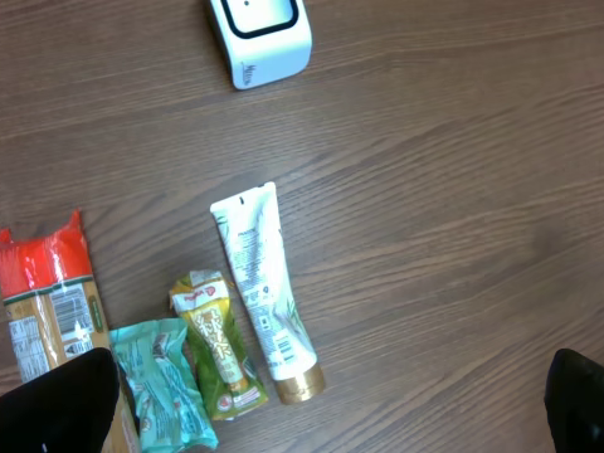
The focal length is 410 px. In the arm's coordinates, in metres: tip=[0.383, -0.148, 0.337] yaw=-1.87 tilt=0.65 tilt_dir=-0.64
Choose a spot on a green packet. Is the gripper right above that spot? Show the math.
Green packet: pixel (219, 363)
Spot straight below the gripper: (243, 307)
Error right in the image ~ -0.021 m
Error up in the image ~ -0.047 m
Image right, in the arm's axes = (cos(yaw), sin(yaw)) = (cos(-1.87), sin(-1.87)) = (-0.295, -0.956)
Image up, in the arm's axes = (-sin(yaw), cos(yaw)) = (0.956, -0.295)
Move = error right * image right + error up * image up = -0.021 * (-0.295, -0.956) + (-0.047) * (0.956, -0.295) = (-0.039, 0.034) m
New position = tip + move = (0.383, -0.148) + (-0.039, 0.034) = (0.344, -0.114) m
Length of the move = sqrt((-0.039)**2 + 0.034**2) = 0.052 m
Lined up (within 0.02 m)? 0.052 >= 0.02, so no
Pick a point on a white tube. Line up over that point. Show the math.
White tube: pixel (263, 288)
Spot straight below the gripper: (243, 307)
Error right in the image ~ 0.016 m
Error up in the image ~ 0.019 m
Image right, in the arm's axes = (cos(yaw), sin(yaw)) = (cos(-1.87), sin(-1.87)) = (-0.295, -0.956)
Image up, in the arm's axes = (-sin(yaw), cos(yaw)) = (0.956, -0.295)
Move = error right * image right + error up * image up = 0.016 * (-0.295, -0.956) + 0.019 * (0.956, -0.295) = (0.013, -0.021) m
New position = tip + move = (0.383, -0.148) + (0.013, -0.021) = (0.396, -0.169) m
Length of the move = sqrt(0.013**2 + (-0.021)**2) = 0.025 m
Lined up to begin with (within 0.02 m)? 0.025 >= 0.02, so no
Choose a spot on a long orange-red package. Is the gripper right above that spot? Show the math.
Long orange-red package: pixel (44, 313)
Spot straight below the gripper: (243, 307)
Error right in the image ~ -0.168 m
Error up in the image ~ -0.005 m
Image right, in the arm's axes = (cos(yaw), sin(yaw)) = (cos(-1.87), sin(-1.87)) = (-0.295, -0.956)
Image up, in the arm's axes = (-sin(yaw), cos(yaw)) = (0.956, -0.295)
Move = error right * image right + error up * image up = -0.168 * (-0.295, -0.956) + (-0.005) * (0.956, -0.295) = (0.045, 0.162) m
New position = tip + move = (0.383, -0.148) + (0.045, 0.162) = (0.428, 0.014) m
Length of the move = sqrt(0.045**2 + 0.162**2) = 0.168 m
Lined up (within 0.02 m)? 0.168 >= 0.02, so no
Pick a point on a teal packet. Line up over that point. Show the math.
Teal packet: pixel (157, 402)
Spot straight below the gripper: (243, 307)
Error right in the image ~ -0.074 m
Error up in the image ~ -0.085 m
Image right, in the arm's axes = (cos(yaw), sin(yaw)) = (cos(-1.87), sin(-1.87)) = (-0.295, -0.956)
Image up, in the arm's axes = (-sin(yaw), cos(yaw)) = (0.956, -0.295)
Move = error right * image right + error up * image up = -0.074 * (-0.295, -0.956) + (-0.085) * (0.956, -0.295) = (-0.059, 0.096) m
New position = tip + move = (0.383, -0.148) + (-0.059, 0.096) = (0.324, -0.052) m
Length of the move = sqrt((-0.059)**2 + 0.096**2) = 0.113 m
Lined up to begin with (within 0.02 m)? 0.113 >= 0.02, so no
